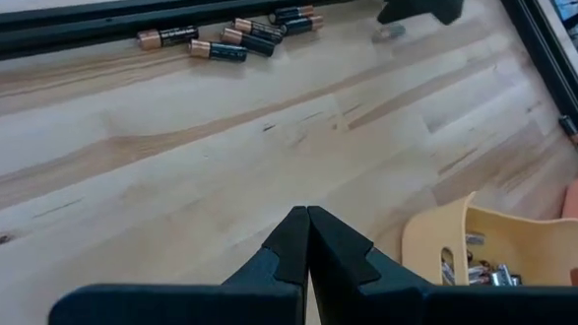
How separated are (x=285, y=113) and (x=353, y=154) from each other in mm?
81

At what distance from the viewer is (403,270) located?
64 millimetres

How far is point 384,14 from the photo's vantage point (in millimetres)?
369

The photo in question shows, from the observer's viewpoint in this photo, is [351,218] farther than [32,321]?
Yes

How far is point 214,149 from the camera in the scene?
259 millimetres

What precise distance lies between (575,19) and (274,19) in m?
3.11

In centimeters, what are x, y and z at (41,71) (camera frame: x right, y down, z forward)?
(-17.3, -6.4, 21.7)

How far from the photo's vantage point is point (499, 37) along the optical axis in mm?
522

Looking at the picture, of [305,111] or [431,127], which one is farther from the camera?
[431,127]

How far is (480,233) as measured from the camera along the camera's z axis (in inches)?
14.25

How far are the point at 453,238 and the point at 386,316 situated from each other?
0.798 feet

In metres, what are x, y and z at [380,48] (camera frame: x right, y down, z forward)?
(0.109, -0.135, 0.382)

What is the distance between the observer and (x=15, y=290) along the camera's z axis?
0.18 metres

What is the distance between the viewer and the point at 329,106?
32.4cm

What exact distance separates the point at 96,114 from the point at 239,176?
11.5 centimetres

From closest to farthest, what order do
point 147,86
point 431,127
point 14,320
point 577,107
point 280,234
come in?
point 280,234 < point 14,320 < point 147,86 < point 431,127 < point 577,107

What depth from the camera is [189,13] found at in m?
0.26

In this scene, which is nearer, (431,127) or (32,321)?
(32,321)

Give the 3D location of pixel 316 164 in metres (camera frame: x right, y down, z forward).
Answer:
(0.026, 0.002, 0.300)

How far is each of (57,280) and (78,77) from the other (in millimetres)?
140

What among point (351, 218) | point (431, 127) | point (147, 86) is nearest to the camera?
point (147, 86)

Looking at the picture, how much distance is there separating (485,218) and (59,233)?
1.248 ft

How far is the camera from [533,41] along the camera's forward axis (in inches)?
21.55
